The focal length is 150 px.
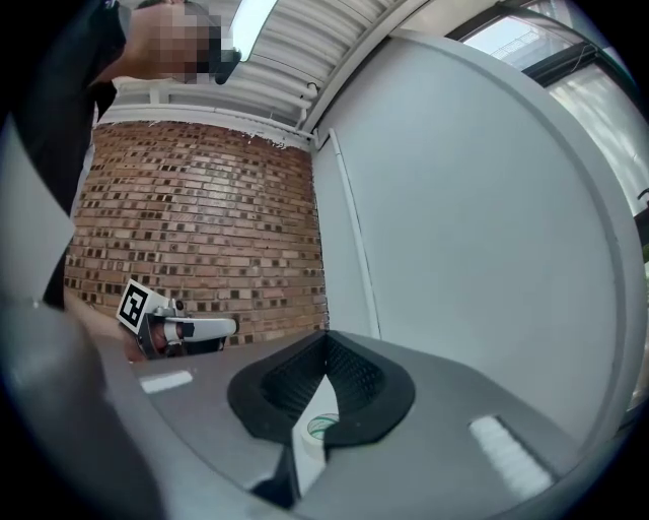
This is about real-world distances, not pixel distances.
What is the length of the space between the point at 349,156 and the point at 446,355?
113.5 cm

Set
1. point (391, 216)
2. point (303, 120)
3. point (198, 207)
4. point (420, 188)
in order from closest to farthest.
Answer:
1. point (420, 188)
2. point (391, 216)
3. point (198, 207)
4. point (303, 120)

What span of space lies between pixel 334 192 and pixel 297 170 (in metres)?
0.482

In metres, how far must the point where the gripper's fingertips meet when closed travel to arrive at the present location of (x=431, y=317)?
0.539

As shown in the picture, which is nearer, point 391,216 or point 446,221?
point 446,221

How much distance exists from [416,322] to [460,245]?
31.7 centimetres

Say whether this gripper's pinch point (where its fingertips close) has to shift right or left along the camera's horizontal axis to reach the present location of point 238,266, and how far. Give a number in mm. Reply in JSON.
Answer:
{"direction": "left", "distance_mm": 485}

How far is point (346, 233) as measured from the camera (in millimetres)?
880

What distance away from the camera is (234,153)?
0.935m

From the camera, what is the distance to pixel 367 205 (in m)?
0.752

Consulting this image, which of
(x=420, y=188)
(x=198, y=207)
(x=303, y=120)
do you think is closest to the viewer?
(x=420, y=188)

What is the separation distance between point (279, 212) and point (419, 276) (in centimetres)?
91.7

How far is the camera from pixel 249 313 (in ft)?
2.445

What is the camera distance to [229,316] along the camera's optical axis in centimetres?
68.5

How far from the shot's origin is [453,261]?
16.33 inches

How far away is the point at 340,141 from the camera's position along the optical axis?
982 mm

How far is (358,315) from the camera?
29.80 inches

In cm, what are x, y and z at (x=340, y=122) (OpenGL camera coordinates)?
(10.1, 107.4, -99.6)

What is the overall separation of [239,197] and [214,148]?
1.652 feet

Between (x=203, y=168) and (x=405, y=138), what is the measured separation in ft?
3.984

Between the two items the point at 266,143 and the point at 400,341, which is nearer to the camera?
the point at 400,341

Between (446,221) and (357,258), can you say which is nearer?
(446,221)

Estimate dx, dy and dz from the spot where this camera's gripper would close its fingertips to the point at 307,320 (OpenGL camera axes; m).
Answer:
(-0.116, -0.345, -0.803)

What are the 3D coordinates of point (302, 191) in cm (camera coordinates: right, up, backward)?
(-20.1, 52.7, -117.9)

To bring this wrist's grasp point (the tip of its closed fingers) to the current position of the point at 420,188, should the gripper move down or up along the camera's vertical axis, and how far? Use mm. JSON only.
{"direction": "up", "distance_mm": 318}

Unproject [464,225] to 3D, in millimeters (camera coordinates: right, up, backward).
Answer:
(435, 97, -385)

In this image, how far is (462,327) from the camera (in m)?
0.365
